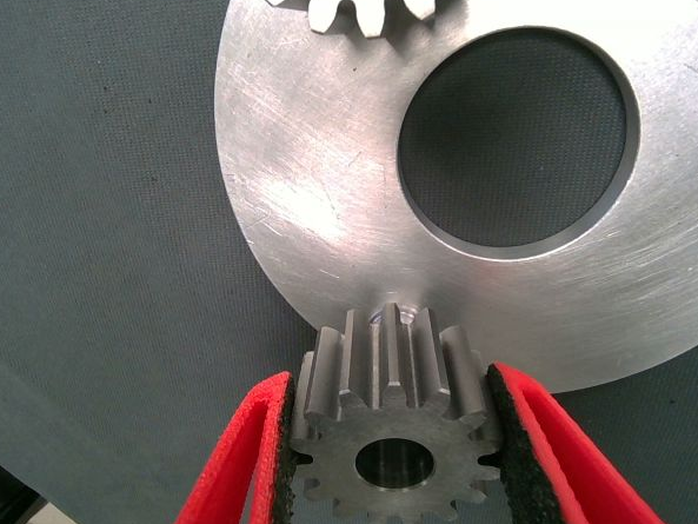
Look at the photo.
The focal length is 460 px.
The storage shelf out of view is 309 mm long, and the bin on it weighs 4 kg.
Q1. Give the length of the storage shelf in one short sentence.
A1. The storage shelf is 309 mm long.

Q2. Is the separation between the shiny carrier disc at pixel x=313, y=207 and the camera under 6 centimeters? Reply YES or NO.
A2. NO

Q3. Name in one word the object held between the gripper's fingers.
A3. Gear

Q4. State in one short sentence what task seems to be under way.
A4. The gripper seems to be placing a gear onto a metal disc as part of an assembly.

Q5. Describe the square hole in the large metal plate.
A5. The hole is round, not square.

